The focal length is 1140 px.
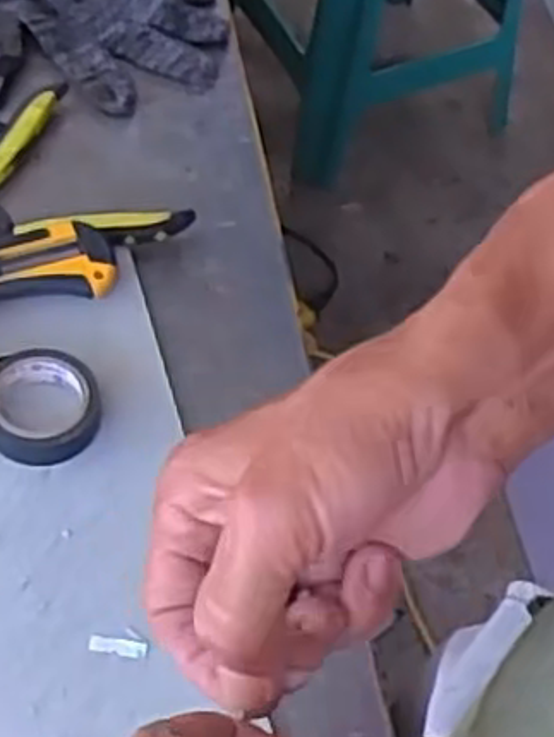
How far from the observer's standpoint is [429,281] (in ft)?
5.560

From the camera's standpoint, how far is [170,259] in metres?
0.643

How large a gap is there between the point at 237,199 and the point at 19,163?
0.128 meters

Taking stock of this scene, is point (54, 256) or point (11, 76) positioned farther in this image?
point (11, 76)

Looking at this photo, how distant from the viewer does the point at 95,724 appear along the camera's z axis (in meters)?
0.482

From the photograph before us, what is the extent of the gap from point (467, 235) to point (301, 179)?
0.281 meters

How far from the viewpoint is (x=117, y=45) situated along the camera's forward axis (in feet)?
2.403

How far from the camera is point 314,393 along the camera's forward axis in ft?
1.021

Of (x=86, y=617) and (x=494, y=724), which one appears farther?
(x=86, y=617)

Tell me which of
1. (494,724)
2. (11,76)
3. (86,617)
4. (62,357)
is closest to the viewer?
(494,724)

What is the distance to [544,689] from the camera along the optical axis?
303mm

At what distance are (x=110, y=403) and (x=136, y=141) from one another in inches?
7.91

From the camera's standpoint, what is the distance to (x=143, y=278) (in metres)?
0.632

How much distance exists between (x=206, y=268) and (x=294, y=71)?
1066 mm

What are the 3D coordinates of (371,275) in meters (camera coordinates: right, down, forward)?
(0.135, -0.134, 1.657)

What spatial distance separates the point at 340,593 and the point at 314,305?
4.100 ft

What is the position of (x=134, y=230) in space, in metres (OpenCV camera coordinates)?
(-0.079, -0.077, 0.635)

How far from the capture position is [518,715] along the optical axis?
305mm

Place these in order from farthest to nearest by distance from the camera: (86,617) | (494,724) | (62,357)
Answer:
1. (62,357)
2. (86,617)
3. (494,724)

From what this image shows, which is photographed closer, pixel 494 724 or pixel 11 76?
pixel 494 724

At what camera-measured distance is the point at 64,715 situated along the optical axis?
0.483m

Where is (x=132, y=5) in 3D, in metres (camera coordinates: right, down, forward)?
(-0.095, -0.239, 0.757)

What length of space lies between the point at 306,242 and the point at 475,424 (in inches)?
52.78
